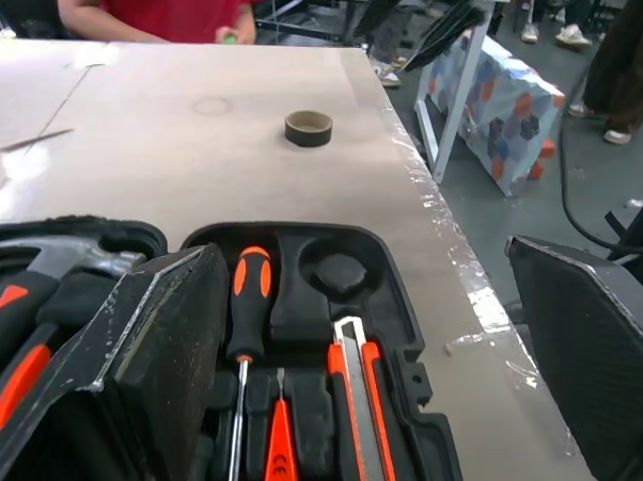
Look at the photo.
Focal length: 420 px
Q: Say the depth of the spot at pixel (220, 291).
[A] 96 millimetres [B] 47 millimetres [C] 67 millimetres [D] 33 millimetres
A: A
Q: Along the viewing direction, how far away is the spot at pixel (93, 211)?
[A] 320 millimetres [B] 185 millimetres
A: A
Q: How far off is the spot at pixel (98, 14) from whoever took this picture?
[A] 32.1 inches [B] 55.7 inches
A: A
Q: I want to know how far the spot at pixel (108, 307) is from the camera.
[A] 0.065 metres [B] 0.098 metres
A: A
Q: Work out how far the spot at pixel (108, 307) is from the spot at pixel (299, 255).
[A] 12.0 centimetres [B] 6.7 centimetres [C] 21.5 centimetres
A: C
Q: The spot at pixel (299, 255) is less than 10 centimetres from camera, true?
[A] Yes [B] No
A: B
